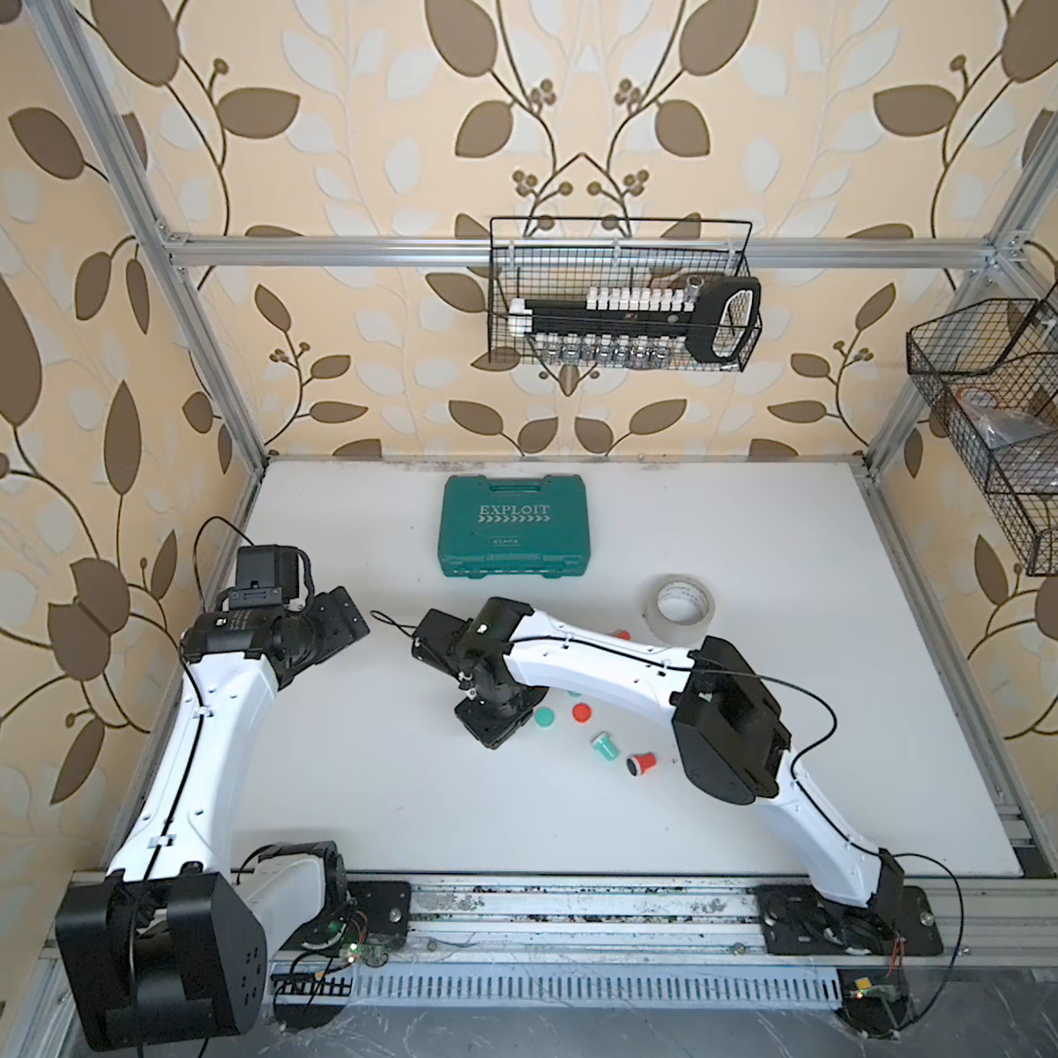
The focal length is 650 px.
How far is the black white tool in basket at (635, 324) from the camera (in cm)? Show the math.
Endpoints: (635, 286), (635, 363)
Physical size ≈ 10.5 cm
Apparent size = 363 - 286 = 77 px
Depth = focal length · physical size / apparent size = 650 · 10.5 / 77 = 88.6 cm
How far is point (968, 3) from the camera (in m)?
0.723
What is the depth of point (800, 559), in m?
1.089
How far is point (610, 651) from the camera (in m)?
0.595
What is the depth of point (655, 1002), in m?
0.711
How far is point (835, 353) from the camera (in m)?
1.082
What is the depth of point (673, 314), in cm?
85.6
